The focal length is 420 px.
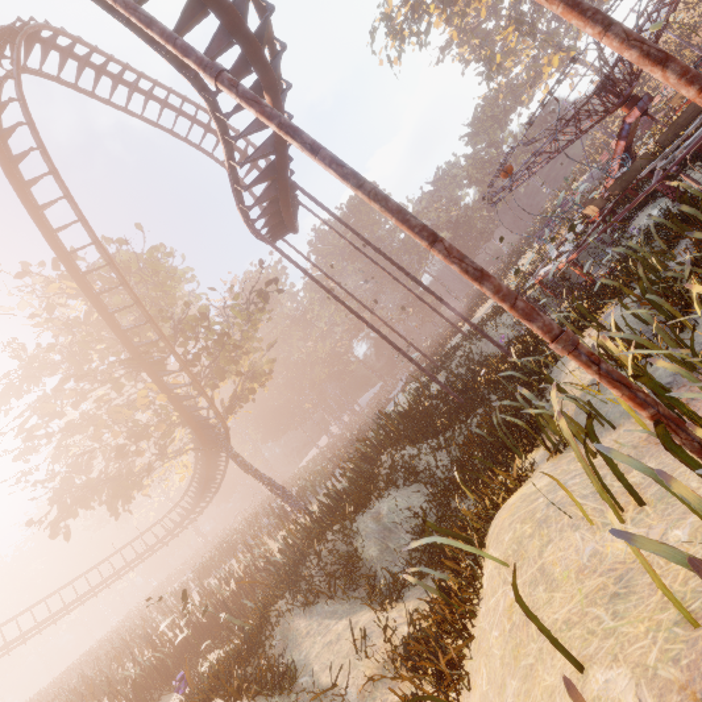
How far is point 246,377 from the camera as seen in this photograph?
3012cm

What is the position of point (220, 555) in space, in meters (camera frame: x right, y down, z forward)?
(-8.85, 13.74, 28.71)

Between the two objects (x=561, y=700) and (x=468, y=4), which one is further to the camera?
(x=468, y=4)

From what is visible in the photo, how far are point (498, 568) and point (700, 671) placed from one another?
2858mm

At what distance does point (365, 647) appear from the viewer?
6.43m

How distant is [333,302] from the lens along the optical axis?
75423 millimetres

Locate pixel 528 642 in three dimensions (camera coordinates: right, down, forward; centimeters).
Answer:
(145, 238, 355)

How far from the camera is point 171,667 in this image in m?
12.9

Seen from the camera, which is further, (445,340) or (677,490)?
(445,340)

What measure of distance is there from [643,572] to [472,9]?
244 feet

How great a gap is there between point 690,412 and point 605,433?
2837 mm

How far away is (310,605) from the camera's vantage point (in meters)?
8.72

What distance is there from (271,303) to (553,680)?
74.4m

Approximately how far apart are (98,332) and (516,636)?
23755 mm

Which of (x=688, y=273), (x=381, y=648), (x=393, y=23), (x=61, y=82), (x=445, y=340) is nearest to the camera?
(x=688, y=273)

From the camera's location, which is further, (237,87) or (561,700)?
(237,87)

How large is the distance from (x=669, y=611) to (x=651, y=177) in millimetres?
13268

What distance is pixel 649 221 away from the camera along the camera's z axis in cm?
1130

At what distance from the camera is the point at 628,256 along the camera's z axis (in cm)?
1081

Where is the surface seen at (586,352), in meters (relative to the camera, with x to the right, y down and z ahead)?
(1.89, 0.00, 3.42)

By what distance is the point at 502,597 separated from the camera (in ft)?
14.4

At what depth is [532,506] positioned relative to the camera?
16.0ft

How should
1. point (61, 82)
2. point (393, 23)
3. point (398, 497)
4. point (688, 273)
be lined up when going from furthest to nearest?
point (393, 23) → point (61, 82) → point (398, 497) → point (688, 273)
